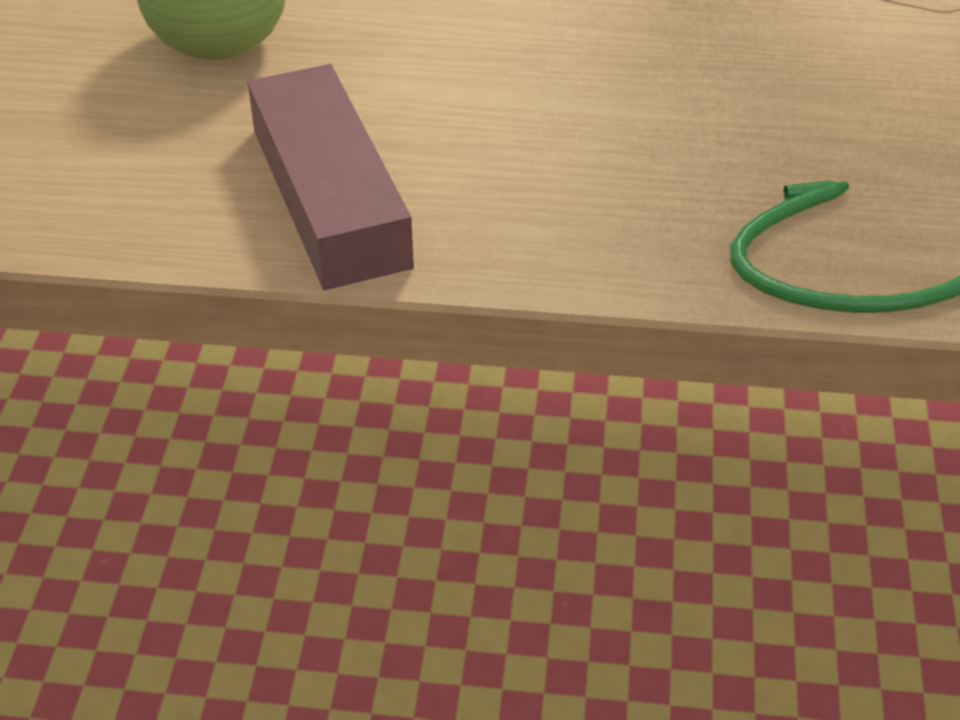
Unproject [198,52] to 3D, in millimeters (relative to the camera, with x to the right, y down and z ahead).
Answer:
(-117, -128, 616)

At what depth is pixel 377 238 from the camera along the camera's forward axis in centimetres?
52.4

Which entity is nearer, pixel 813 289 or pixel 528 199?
pixel 813 289

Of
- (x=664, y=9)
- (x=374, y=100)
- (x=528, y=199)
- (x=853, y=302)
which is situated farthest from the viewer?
(x=664, y=9)

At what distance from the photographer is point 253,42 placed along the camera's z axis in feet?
2.034

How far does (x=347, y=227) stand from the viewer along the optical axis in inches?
20.42

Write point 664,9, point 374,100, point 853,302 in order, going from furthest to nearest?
point 664,9, point 374,100, point 853,302

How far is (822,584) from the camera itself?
123.1 centimetres

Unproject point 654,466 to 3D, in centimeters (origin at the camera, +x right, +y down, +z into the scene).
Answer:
(15.6, 9.5, 132.3)

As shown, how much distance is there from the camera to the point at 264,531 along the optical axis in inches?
50.10

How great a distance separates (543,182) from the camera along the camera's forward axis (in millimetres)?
575

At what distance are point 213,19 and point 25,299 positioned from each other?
5.55 inches

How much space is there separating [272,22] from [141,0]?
0.177ft

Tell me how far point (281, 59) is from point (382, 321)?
0.163m

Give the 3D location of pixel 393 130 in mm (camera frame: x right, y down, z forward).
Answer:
(-35, -93, 600)

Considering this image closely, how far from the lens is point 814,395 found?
1384mm

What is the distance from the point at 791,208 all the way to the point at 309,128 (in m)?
0.184

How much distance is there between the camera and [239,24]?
0.606 m

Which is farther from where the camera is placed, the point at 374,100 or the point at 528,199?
the point at 374,100

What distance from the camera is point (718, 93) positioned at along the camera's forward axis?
0.617 m

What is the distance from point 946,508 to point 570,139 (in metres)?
0.814

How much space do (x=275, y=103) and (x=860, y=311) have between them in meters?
0.233
